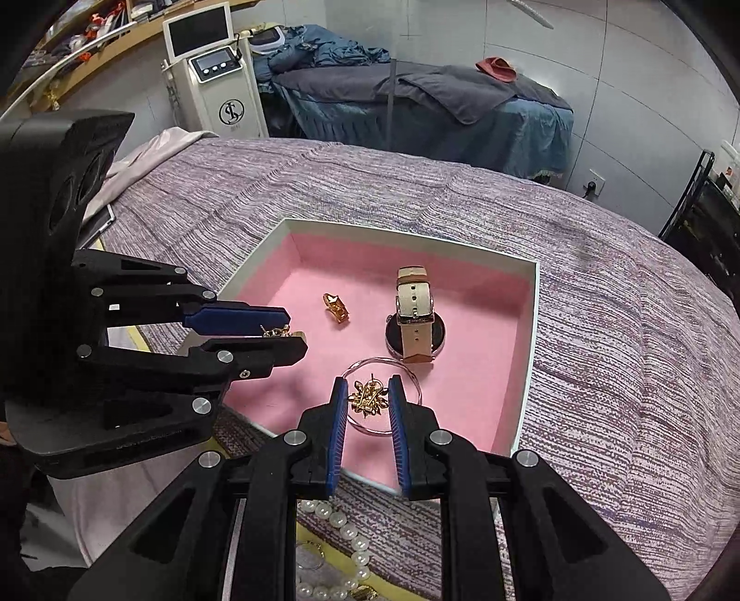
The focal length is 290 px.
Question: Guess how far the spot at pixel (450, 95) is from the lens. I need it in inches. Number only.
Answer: 21.6

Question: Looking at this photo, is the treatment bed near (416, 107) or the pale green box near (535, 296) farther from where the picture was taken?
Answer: treatment bed

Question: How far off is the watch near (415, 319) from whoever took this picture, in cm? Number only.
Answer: 14.2

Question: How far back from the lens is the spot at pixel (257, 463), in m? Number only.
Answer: 0.066

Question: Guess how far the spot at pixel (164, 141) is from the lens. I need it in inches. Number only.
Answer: 21.8

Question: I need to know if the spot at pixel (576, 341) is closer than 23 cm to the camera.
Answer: yes

